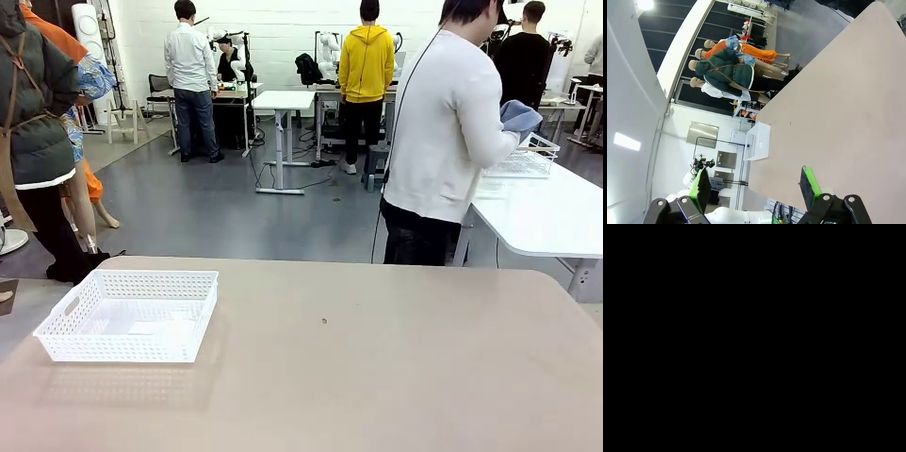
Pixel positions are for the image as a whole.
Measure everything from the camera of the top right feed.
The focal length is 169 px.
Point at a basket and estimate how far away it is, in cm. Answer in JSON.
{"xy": [759, 140], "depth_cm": 108.5}
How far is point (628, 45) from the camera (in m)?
1.600
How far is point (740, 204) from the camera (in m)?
3.990
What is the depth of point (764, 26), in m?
5.657
